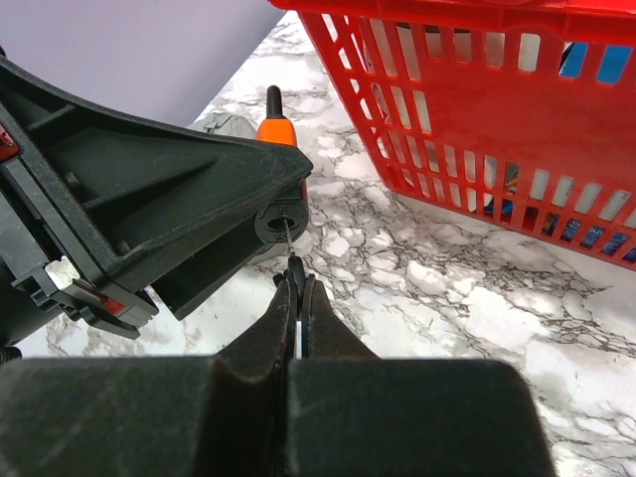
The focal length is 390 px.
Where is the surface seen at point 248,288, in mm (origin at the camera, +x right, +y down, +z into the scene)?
(-72, 48, 394)

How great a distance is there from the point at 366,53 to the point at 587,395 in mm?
280

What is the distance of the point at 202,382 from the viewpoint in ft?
0.121

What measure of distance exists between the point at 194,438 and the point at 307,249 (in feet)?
1.190

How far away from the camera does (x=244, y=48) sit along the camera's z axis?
0.607m

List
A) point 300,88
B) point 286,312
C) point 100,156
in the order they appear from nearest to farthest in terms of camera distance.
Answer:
point 286,312 → point 100,156 → point 300,88

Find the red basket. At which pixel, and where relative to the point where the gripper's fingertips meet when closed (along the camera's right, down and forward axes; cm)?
(477, 119), offset (10.1, -9.3, 8.6)

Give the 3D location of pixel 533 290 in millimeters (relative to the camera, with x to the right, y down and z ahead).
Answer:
(175, 41, 318)

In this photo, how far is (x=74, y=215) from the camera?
0.368ft

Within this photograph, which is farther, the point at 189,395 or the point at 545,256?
the point at 545,256

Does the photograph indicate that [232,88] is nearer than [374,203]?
No

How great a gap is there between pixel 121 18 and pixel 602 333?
1.886 ft

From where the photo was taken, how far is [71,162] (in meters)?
0.132

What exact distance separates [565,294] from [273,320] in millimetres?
294

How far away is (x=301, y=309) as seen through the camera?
0.116m

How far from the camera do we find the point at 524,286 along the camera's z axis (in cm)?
32.2

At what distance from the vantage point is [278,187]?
14.4 centimetres

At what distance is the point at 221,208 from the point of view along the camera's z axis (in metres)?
0.132
